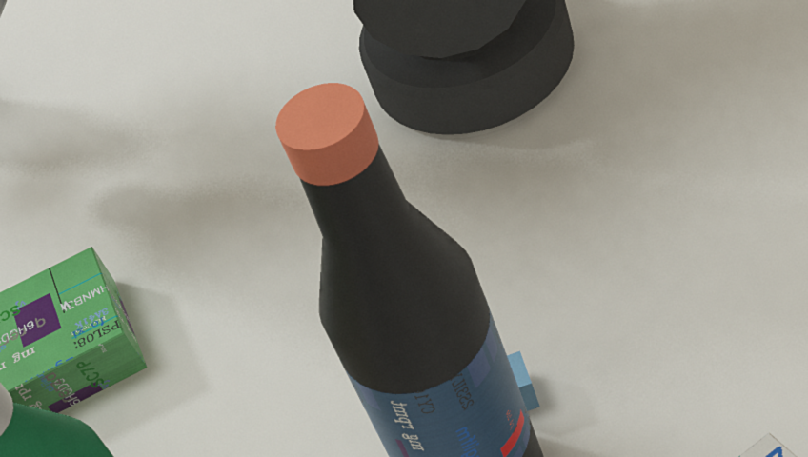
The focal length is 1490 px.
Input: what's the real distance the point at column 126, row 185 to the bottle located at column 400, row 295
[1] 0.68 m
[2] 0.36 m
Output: 2
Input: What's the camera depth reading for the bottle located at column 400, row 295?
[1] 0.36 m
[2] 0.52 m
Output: 2
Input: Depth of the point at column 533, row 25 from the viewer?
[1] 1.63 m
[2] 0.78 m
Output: 2
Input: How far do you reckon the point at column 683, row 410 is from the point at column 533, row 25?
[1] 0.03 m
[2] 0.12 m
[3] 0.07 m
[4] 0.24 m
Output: 4
